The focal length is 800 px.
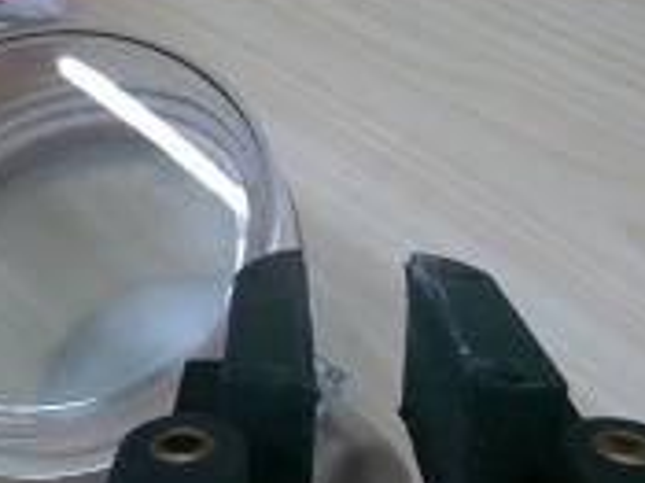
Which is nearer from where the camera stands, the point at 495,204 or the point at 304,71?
the point at 495,204

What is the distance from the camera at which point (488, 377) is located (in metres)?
0.075

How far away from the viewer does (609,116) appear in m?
0.265

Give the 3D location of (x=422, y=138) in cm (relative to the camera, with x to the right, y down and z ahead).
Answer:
(3.2, -3.4, 26.6)

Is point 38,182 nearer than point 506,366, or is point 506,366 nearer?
point 506,366

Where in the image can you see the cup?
(42, 248)

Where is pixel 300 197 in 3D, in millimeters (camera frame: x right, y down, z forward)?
(-7, -14, 258)

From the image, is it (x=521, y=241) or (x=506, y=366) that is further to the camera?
(x=521, y=241)

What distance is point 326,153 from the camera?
10.49 inches

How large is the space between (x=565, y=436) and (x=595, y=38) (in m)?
0.239

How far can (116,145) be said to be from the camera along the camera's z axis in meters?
0.152

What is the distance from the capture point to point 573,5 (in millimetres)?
292

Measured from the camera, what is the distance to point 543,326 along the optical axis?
228 mm

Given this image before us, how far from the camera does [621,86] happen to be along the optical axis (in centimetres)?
27.1

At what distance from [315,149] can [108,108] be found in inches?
4.89

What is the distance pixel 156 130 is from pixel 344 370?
4.05 inches

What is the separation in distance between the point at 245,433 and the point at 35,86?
0.323ft

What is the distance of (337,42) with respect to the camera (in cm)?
29.2
